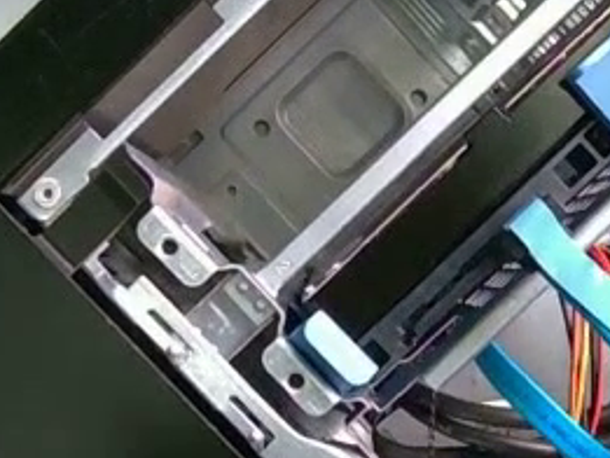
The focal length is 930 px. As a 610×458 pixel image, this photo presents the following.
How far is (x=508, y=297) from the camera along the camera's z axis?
190 mm

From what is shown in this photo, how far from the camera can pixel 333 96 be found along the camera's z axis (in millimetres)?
340

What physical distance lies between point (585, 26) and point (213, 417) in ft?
0.35

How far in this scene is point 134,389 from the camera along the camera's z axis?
0.545 feet

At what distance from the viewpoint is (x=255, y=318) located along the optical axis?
185mm

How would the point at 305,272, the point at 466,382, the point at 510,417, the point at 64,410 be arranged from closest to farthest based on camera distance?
the point at 64,410 → the point at 305,272 → the point at 510,417 → the point at 466,382

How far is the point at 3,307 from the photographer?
0.549 ft

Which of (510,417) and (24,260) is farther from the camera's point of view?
(510,417)

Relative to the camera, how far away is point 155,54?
0.17m

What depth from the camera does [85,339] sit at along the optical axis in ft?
0.55

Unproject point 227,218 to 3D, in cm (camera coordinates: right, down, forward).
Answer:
(-2.8, -0.3, 33.8)

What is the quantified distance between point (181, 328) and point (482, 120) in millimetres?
72

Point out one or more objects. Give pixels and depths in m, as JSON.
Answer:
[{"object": "disk", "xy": [585, 157], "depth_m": 0.187}]

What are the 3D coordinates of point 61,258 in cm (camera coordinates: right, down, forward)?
(-4.5, 0.6, 17.1)

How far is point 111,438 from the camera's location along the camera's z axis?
0.17m

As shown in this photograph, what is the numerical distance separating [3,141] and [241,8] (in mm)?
50

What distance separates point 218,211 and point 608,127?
179 mm

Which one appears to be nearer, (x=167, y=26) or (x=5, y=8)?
(x=167, y=26)
